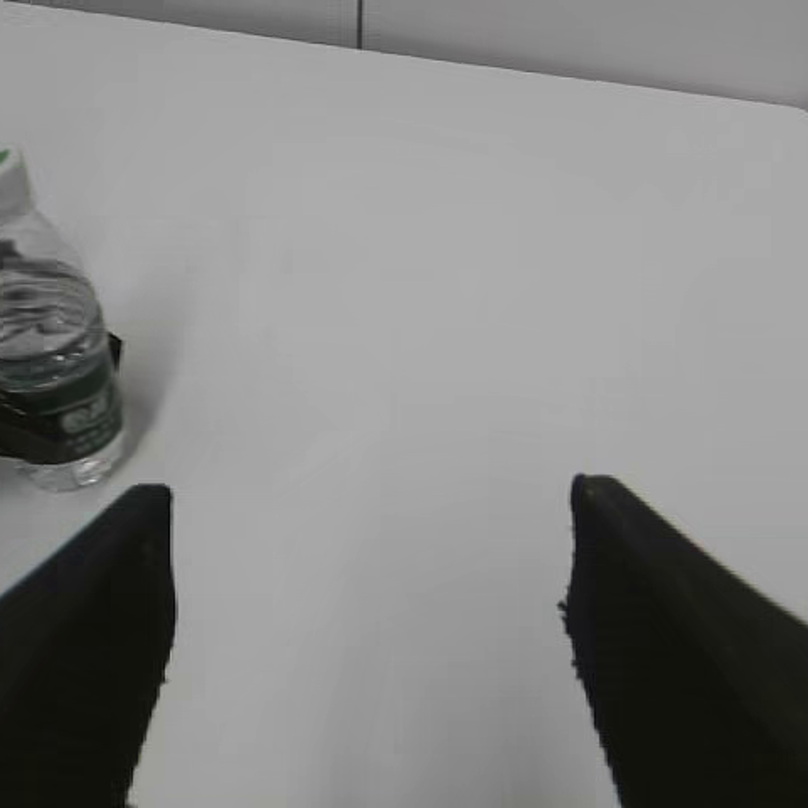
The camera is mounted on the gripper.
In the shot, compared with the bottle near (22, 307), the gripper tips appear lower.
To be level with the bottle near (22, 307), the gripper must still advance 235 mm.
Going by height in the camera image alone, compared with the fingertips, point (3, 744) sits lower.
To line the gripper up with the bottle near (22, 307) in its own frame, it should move 145 mm to the left and 47 mm down.
